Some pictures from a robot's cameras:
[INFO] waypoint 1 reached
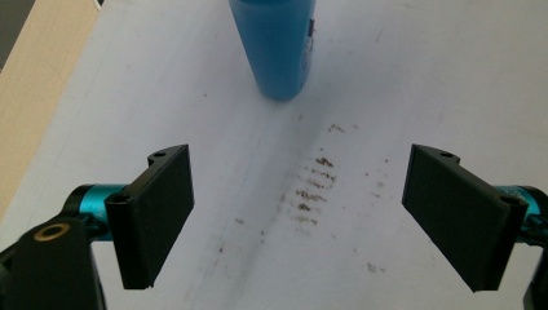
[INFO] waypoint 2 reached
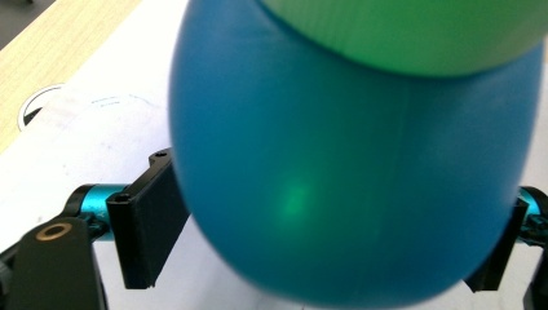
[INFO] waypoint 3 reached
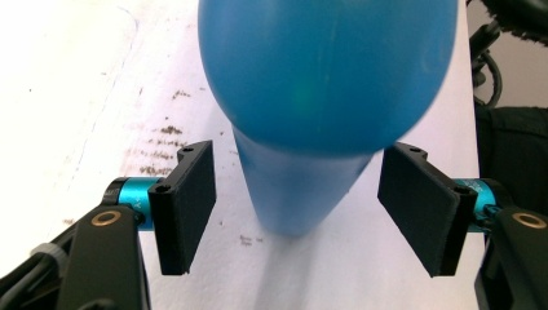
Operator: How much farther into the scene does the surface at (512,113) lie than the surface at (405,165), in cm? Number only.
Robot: 25.6
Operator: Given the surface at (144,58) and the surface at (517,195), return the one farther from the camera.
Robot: surface at (517,195)
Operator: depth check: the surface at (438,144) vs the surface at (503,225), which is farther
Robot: surface at (438,144)
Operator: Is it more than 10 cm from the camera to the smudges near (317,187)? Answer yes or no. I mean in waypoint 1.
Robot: yes
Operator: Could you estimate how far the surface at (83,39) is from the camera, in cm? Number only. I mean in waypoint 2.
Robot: 26.2
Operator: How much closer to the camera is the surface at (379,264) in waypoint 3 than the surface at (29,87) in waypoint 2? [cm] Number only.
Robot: 5.1
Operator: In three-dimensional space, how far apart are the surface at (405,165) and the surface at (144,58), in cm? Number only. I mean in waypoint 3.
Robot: 23.5
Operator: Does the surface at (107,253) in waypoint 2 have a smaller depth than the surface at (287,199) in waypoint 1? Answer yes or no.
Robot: yes
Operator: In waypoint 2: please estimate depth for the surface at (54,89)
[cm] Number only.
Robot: 23.8
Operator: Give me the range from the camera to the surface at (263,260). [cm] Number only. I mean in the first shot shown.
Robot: 25.5
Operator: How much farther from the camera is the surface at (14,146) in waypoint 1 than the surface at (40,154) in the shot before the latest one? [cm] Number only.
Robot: 8.7
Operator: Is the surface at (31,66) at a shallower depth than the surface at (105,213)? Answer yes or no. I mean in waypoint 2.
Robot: no
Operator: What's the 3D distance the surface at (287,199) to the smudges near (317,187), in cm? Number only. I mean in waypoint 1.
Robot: 2.9
